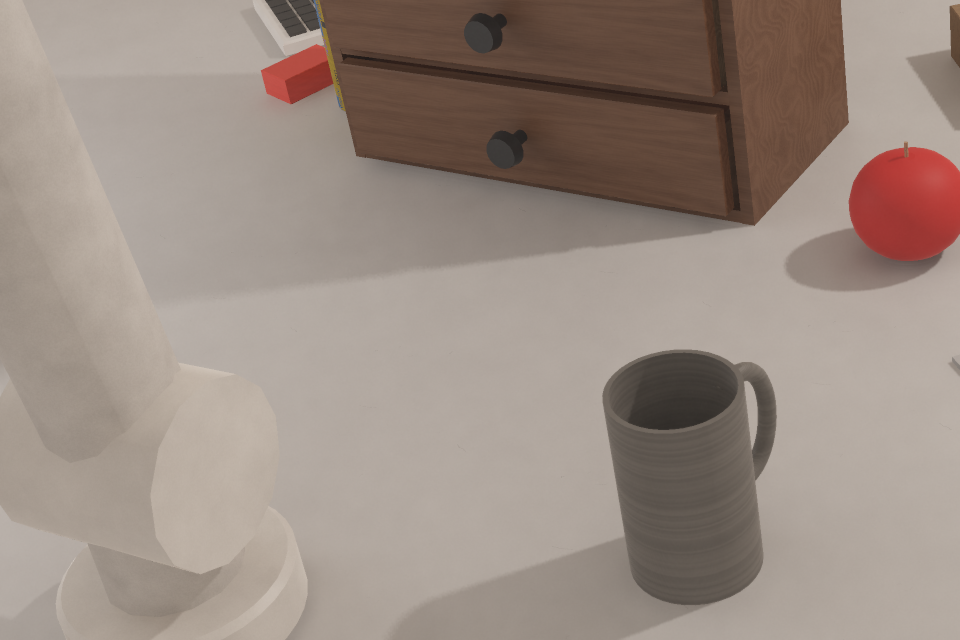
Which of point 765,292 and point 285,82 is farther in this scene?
point 285,82

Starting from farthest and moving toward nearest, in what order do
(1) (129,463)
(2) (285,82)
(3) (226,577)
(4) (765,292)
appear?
(2) (285,82), (4) (765,292), (3) (226,577), (1) (129,463)

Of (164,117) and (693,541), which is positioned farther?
(164,117)

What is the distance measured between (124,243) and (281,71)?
2.281ft

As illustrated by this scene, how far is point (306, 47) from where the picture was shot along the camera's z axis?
1.58 meters

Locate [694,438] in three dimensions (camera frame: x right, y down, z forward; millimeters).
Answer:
(103, 57, 844)

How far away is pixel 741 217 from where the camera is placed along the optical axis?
120.4 centimetres

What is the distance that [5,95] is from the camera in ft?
2.43

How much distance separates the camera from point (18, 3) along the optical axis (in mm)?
747

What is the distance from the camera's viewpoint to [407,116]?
1.32 m

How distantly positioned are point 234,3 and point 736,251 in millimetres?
726

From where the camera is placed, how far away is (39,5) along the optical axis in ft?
5.92

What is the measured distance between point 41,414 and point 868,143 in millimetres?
672

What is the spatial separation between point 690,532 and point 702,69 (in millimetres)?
379

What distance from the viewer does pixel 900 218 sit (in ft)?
3.58

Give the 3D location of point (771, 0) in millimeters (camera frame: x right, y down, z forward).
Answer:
(192, -210, 1158)

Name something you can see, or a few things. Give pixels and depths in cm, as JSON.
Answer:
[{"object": "block", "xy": [298, 75], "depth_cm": 149.1}]

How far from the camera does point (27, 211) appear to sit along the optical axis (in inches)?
30.25
